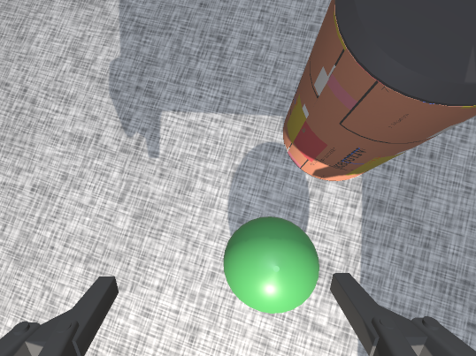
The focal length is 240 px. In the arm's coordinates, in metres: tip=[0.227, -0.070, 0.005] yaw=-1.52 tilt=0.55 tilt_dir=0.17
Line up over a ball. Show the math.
Ball: at (271, 265)
Spot straight below the gripper: (226, 274)
Offset right in the image ≈ 0.023 m
Offset up in the image ≈ 0.008 m
Image right, in the arm's axes = (cos(yaw), sin(yaw)) = (cos(-1.52), sin(-1.52)) = (0.051, -0.999)
Image up, in the arm's axes = (-sin(yaw), cos(yaw)) = (0.999, 0.051)
Move = offset right × image right + offset up × image up = 0.023 × (0.051, -0.999) + 0.008 × (0.999, 0.051) = (0.009, -0.023) m
Goal = tip + move = (0.227, -0.070) + (0.009, -0.023) = (0.236, -0.093) m
Distance to move = √(0.009² + (-0.023)²) = 0.025 m
Lined up before the move (within 0.02 m)? 0.025 ≥ 0.02, so no
